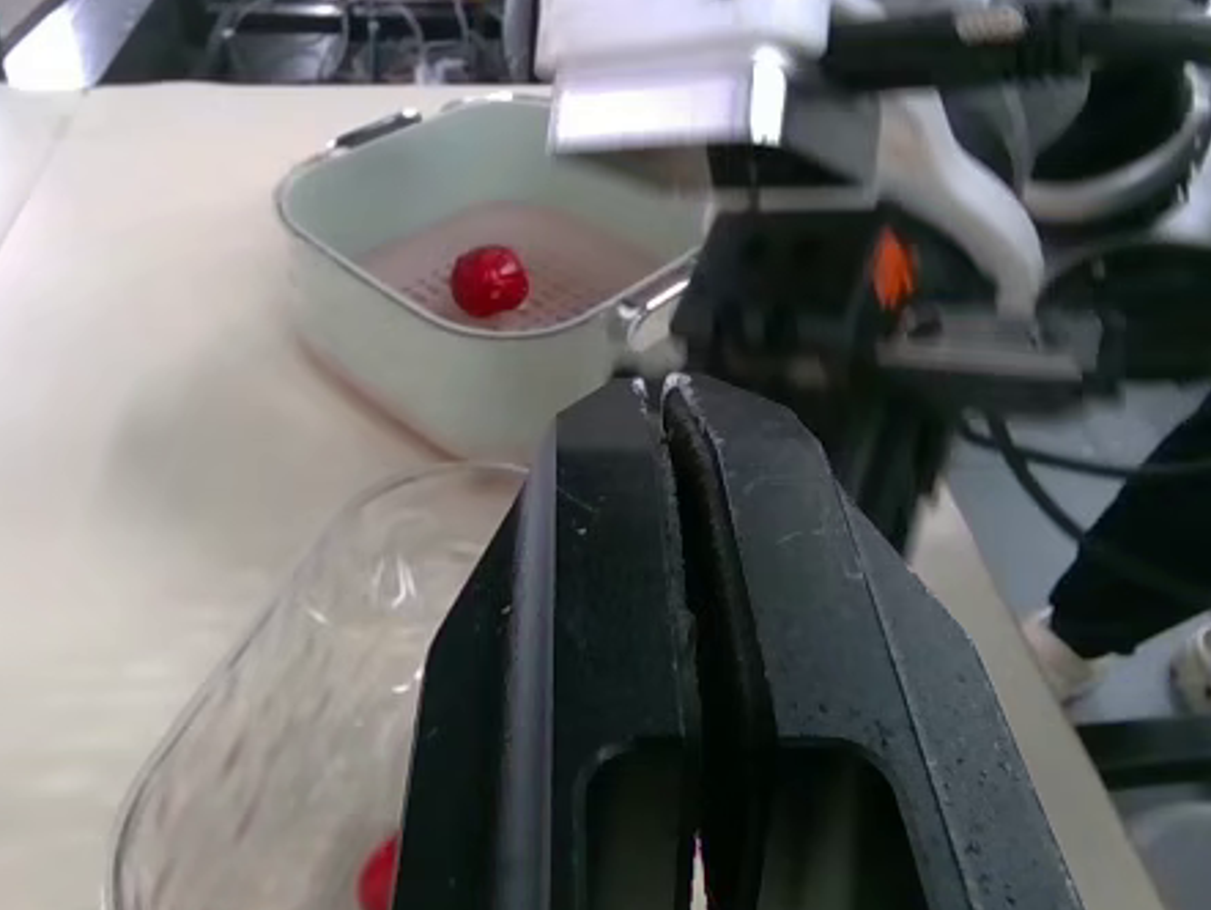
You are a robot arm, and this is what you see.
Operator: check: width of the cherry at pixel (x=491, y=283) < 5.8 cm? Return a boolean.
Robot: true
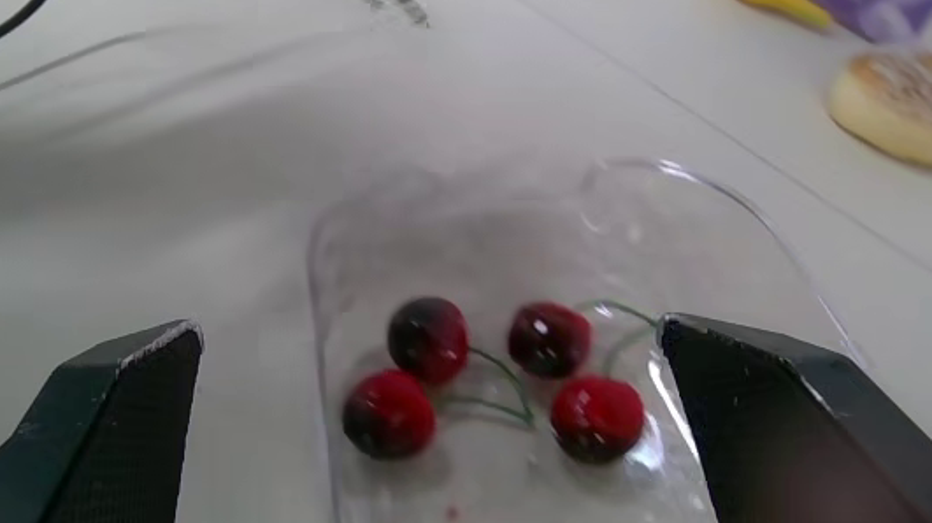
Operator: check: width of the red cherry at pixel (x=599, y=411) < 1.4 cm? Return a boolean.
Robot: false
